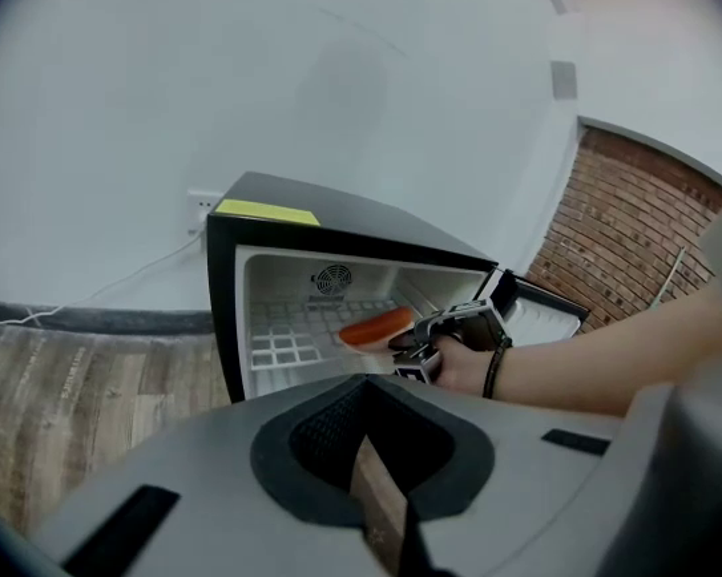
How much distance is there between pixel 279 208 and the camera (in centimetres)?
16.7

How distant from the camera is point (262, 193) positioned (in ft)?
0.653

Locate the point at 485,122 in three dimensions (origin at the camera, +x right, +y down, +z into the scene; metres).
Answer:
(0.459, -0.601, 0.526)

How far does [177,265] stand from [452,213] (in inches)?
35.40

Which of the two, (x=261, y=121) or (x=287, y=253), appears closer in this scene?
(x=287, y=253)

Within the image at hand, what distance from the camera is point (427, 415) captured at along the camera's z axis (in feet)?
0.226

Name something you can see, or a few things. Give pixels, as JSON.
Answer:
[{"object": "brick wall", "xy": [625, 233]}, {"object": "sausage", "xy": [372, 329]}, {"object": "wire shelf", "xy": [287, 339]}, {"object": "white wall", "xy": [335, 73]}]

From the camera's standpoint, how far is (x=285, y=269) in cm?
38.7

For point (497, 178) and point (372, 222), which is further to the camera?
point (497, 178)

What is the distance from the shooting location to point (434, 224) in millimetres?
692

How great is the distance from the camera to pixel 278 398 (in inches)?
3.24

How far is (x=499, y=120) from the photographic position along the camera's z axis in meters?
0.541

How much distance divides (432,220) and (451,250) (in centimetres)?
49.7

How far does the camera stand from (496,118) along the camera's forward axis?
0.532m

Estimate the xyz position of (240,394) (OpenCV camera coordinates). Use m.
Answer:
(-0.162, 0.144, 0.231)

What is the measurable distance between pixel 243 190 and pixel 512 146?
1070 mm

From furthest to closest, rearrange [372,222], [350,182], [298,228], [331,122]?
[350,182]
[331,122]
[372,222]
[298,228]

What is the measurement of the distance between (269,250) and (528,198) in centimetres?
131.7
